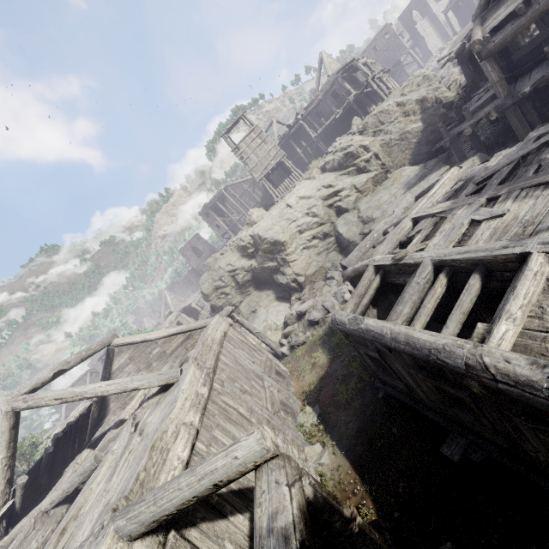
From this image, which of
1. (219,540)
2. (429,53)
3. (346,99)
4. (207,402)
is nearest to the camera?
(219,540)

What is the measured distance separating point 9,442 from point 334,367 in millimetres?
11354

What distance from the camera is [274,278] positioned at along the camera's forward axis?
20.3 metres

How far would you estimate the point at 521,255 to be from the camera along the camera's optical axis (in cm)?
452

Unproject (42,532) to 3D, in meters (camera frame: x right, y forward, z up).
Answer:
(-6.82, 8.07, -7.58)

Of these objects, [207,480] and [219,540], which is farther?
[219,540]

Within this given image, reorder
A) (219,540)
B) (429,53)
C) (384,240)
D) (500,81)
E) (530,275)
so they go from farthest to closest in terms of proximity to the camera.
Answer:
(429,53)
(500,81)
(384,240)
(219,540)
(530,275)

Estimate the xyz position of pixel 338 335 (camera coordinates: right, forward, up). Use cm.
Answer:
(302, 1299, -290)

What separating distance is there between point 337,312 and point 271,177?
32.6 meters

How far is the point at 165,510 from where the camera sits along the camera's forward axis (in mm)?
3627

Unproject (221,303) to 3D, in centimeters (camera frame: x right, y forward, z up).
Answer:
(-444, 2312, -242)

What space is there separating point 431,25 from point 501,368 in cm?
8161

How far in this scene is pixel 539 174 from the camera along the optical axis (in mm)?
5750

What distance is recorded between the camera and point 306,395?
11984 mm

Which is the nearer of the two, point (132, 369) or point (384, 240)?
point (384, 240)

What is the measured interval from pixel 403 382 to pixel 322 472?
4137 millimetres

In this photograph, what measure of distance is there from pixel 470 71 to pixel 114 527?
24757 millimetres

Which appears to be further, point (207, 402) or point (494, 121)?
point (494, 121)

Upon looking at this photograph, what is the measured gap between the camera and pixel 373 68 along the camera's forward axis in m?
29.8

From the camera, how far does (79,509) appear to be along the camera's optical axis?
574 cm

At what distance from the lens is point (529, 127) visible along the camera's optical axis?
13.0m

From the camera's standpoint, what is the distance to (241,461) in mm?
3625

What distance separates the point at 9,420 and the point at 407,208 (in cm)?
1556
